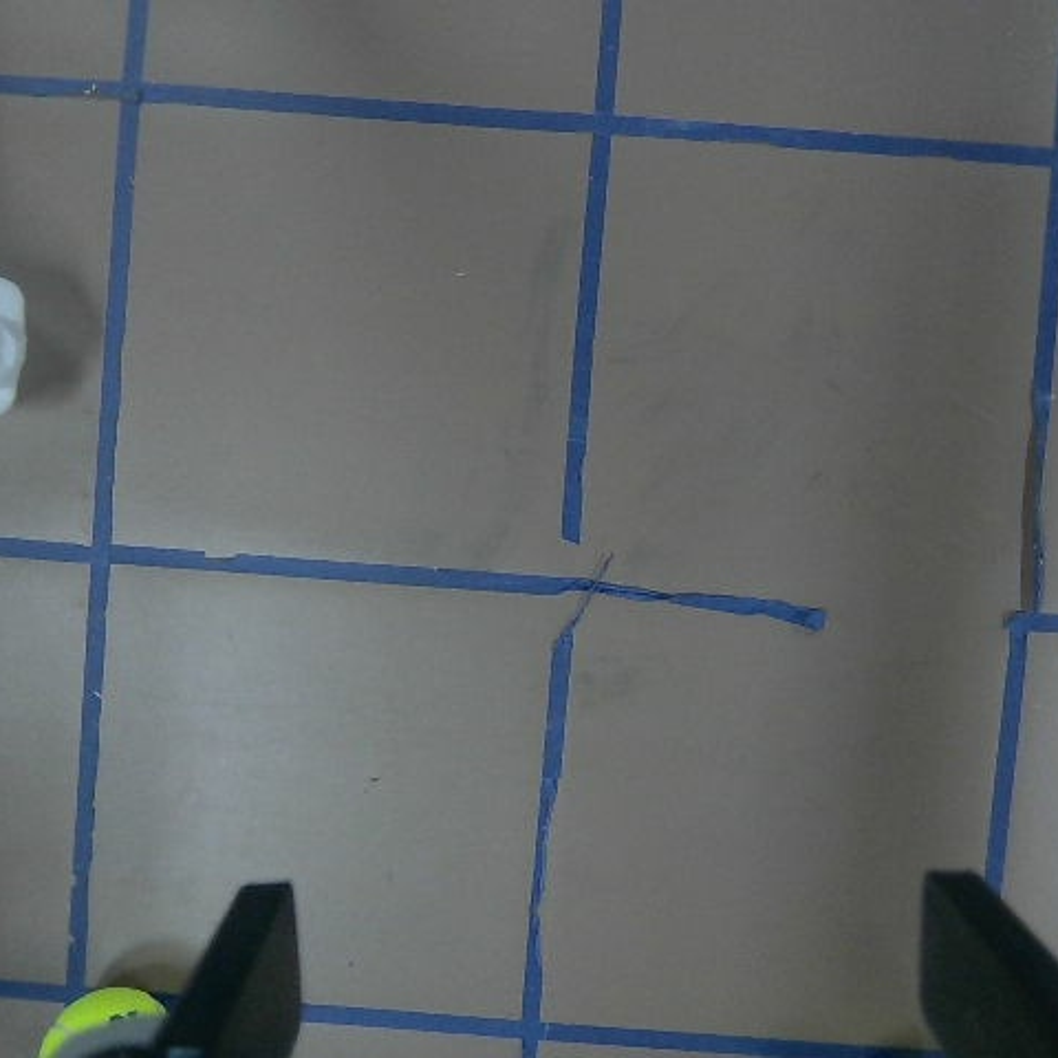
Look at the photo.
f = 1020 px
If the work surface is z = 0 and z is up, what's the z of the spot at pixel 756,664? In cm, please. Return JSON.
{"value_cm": 0.0}
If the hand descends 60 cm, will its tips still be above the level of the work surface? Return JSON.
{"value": false}
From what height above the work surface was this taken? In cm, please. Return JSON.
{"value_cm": 53.2}
